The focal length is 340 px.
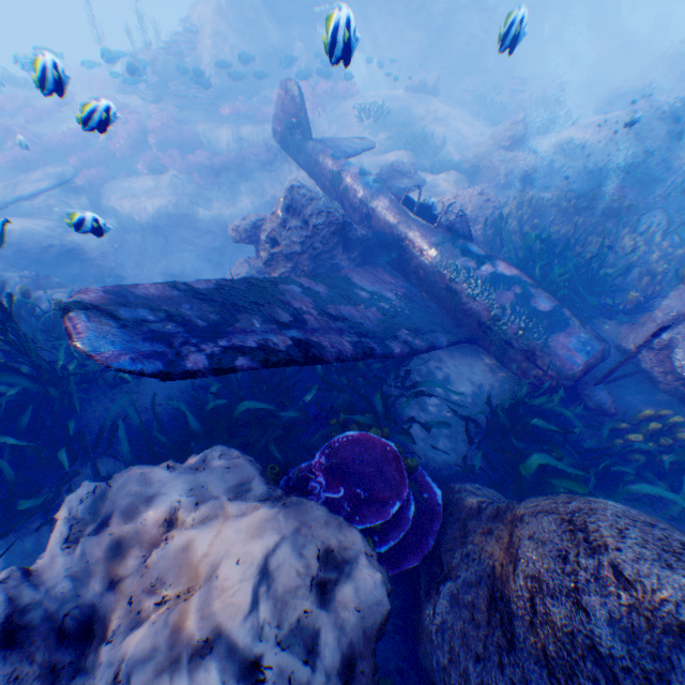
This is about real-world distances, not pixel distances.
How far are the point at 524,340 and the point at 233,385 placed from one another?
16.3ft

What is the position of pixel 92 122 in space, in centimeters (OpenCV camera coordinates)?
(-276, -243, 378)

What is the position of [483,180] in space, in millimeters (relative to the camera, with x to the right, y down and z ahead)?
(5654, -6513, 13758)

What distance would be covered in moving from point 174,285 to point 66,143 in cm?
1706

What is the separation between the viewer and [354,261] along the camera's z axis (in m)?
7.71

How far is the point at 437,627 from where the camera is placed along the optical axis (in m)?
2.98

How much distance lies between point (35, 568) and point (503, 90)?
2995cm

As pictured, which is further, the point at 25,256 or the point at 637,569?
the point at 25,256

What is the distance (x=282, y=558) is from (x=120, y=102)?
23723 mm

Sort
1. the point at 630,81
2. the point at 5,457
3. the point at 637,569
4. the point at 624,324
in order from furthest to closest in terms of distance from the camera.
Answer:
the point at 630,81 > the point at 624,324 > the point at 5,457 > the point at 637,569

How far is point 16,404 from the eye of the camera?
4746 mm

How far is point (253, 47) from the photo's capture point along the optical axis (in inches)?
724

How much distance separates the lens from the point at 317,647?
1.92 meters

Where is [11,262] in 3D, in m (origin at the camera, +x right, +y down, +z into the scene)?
(-9.96, -2.40, 10.30)

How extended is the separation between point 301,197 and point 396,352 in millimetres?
3711

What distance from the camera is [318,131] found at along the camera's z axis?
16.6 meters

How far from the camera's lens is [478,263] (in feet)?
20.9

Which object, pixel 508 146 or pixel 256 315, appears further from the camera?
pixel 508 146

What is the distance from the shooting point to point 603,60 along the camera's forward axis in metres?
29.8

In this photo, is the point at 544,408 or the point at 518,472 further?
the point at 544,408

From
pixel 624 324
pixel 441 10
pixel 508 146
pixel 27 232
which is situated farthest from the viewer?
pixel 441 10

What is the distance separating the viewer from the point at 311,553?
2.34 metres

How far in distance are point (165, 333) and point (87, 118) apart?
8.95 feet
